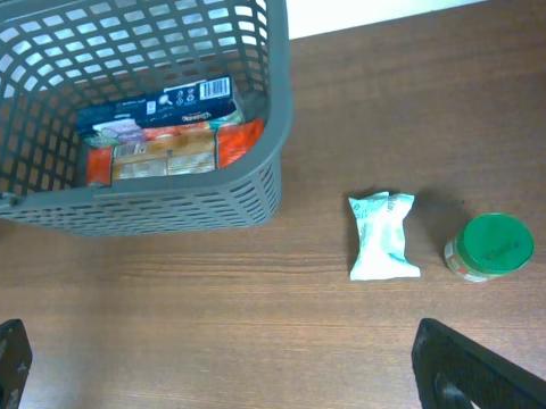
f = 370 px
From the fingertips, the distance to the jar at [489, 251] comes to 41.9 centimetres.
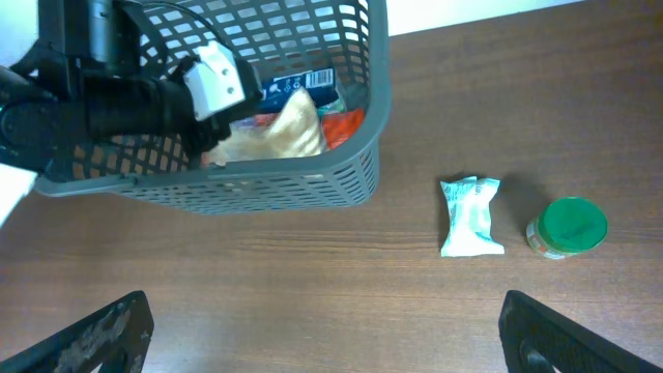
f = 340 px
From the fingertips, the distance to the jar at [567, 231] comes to 41.9 centimetres.
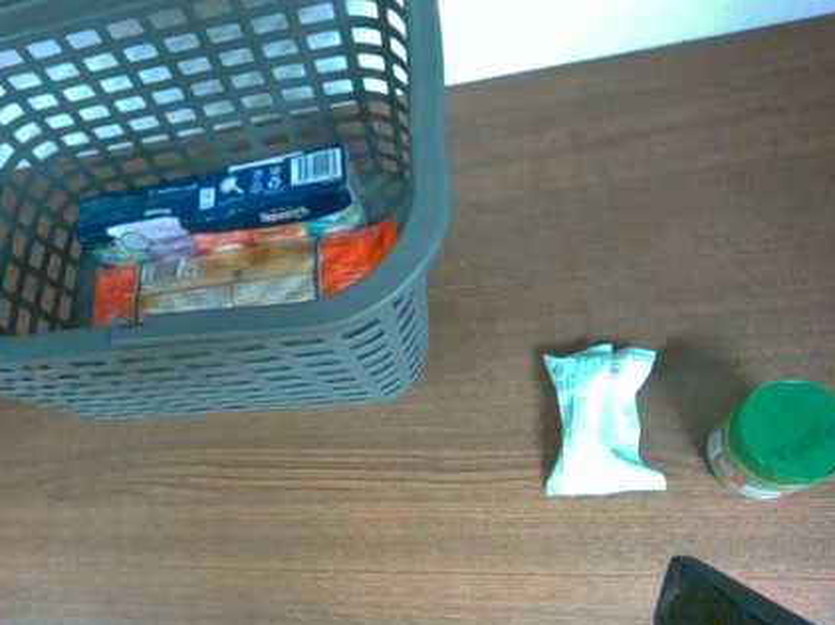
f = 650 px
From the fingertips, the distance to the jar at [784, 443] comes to 42.8 centimetres.
